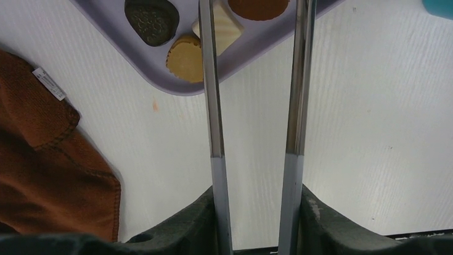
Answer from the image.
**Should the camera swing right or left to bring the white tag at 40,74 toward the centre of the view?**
Left.

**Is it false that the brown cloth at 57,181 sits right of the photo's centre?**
Yes.

